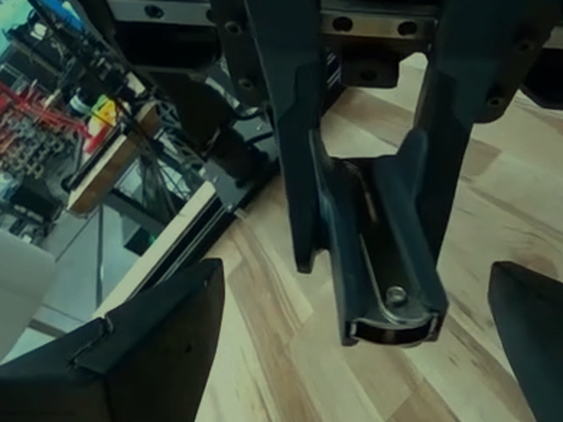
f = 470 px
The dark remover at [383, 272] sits 0.5 in from the gripper's fingertips.
